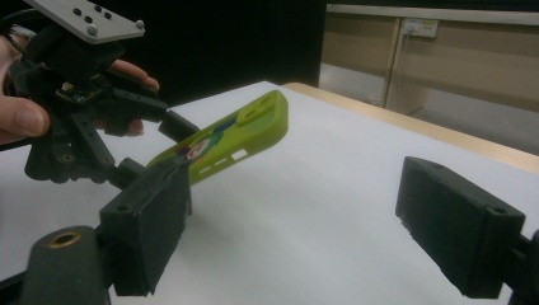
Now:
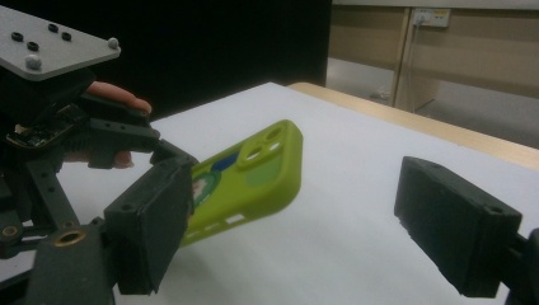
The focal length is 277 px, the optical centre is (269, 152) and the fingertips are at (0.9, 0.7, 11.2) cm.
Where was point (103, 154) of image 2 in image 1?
[119, 121]
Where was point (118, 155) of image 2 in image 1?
[132, 123]
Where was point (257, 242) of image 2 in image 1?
[257, 205]
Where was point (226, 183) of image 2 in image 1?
[229, 135]
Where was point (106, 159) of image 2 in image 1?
[121, 126]
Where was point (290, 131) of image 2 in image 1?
[278, 97]
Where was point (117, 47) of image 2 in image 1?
[142, 28]
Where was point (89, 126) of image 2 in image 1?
[112, 94]
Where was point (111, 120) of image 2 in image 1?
[129, 90]
